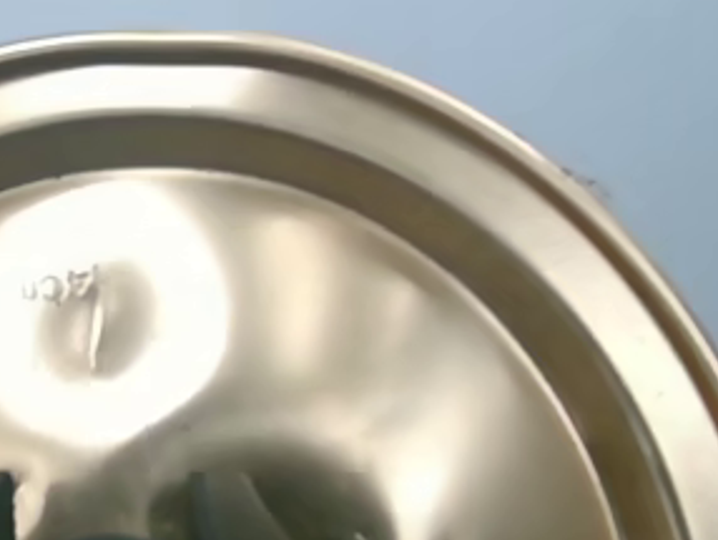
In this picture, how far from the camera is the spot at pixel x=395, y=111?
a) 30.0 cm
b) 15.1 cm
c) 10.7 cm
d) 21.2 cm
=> b)
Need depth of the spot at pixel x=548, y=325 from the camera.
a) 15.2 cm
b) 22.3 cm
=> a)
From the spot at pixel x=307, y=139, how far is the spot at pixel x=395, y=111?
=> 1.4 cm.
